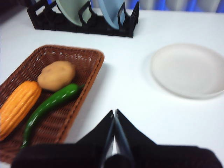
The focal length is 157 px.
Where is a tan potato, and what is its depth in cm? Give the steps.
Position in the image: (56, 75)
Edge pixels: (39, 85), (73, 65)
Apparent size = √((73 - 39)² + (85 - 65)²) = 39 px
Actual size ≈ 8.8 cm
Distance from the camera = focal length × actual size / apparent size = 157 × 8.8 / 39 = 35.4 cm
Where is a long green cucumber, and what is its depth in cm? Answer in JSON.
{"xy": [49, 105], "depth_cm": 32.8}
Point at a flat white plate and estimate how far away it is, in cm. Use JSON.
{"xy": [187, 70], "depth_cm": 43.1}
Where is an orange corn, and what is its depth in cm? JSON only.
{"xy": [17, 106], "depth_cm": 30.7}
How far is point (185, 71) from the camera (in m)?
0.430
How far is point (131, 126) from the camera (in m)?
0.100
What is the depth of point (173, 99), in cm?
37.5
